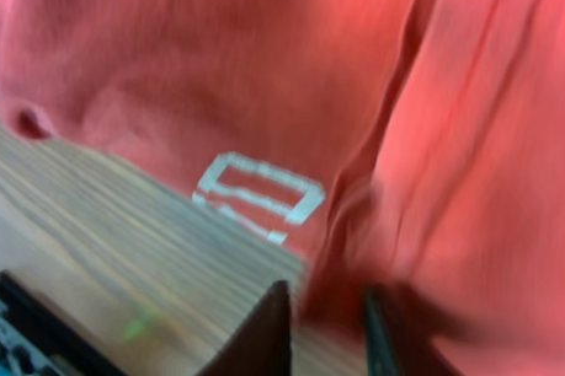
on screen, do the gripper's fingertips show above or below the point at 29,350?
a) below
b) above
b
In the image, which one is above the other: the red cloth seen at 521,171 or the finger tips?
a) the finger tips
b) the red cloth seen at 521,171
b
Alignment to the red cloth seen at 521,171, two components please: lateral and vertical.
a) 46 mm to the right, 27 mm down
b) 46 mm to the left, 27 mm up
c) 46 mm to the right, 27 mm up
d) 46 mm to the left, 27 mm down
c
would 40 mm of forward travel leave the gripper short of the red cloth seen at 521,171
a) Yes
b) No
b
